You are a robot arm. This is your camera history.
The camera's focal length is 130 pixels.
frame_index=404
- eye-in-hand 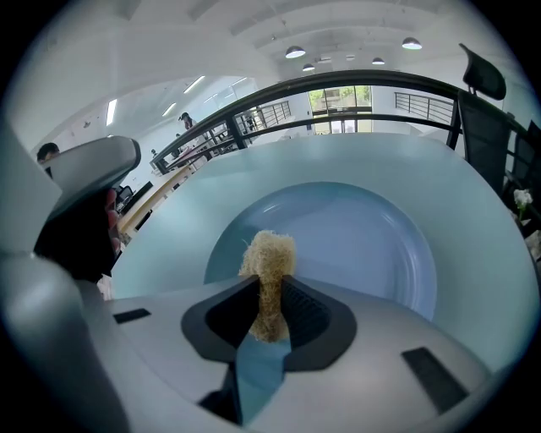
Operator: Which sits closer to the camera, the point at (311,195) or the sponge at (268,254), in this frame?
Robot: the sponge at (268,254)
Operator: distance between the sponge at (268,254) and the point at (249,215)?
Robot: 0.113 meters
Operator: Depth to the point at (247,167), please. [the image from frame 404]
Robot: 0.440 meters
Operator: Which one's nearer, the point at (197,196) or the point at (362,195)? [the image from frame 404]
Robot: the point at (362,195)
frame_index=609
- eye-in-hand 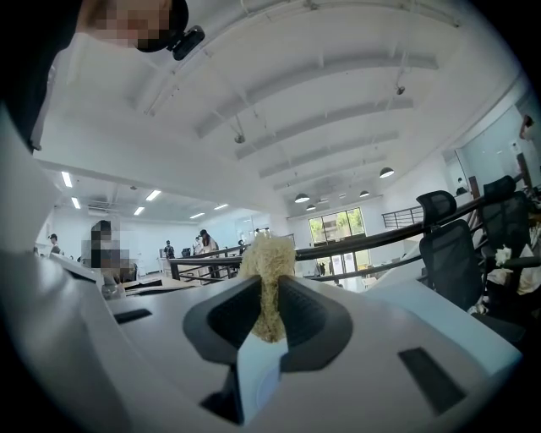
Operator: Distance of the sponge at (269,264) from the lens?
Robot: 0.101 meters
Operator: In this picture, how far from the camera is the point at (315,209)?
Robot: 6.878 meters
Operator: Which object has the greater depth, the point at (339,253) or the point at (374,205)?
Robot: the point at (374,205)
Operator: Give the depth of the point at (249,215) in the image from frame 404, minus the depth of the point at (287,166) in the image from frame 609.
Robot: -4.786 meters
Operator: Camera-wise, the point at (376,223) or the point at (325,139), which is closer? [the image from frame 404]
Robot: the point at (376,223)
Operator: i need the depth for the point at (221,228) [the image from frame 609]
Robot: 6.198 meters
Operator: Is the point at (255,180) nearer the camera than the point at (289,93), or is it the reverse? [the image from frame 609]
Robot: the point at (289,93)
